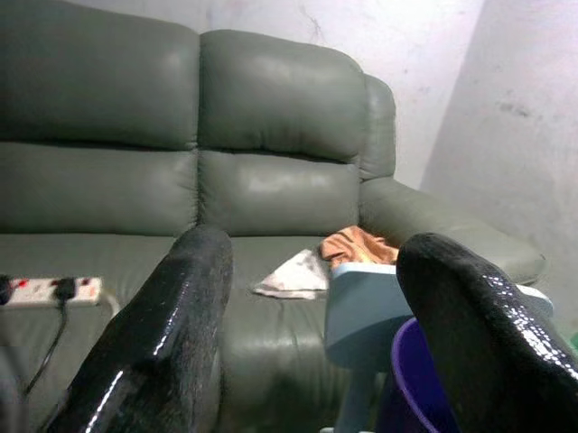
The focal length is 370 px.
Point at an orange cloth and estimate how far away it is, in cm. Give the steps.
Position in the image: (357, 246)
Edge pixels: (319, 248), (387, 244)
Size in pixels = sqrt((387 - 319)**2 + (248 - 244)**2) = 68 px
Real size ~ 19.1 cm
Depth = focal length * real size / size in pixels = 370 * 19.1 / 68 = 103.9 cm
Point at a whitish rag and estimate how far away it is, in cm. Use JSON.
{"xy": [291, 279], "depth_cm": 85.9}
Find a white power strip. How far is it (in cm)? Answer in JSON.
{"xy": [40, 290], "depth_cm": 68.0}
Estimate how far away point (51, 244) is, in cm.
83.0
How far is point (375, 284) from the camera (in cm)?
56.4
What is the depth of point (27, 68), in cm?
84.7
